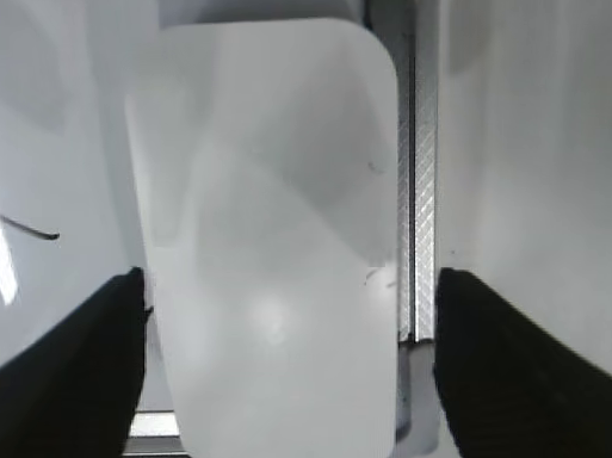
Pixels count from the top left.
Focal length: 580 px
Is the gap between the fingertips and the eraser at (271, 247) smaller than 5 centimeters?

yes

